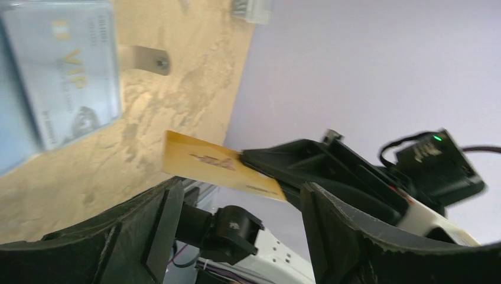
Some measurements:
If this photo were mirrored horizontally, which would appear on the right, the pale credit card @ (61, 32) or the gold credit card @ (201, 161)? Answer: the pale credit card
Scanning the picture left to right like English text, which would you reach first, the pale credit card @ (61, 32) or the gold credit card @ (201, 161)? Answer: the pale credit card
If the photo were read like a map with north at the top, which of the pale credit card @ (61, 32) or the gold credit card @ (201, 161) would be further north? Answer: the pale credit card
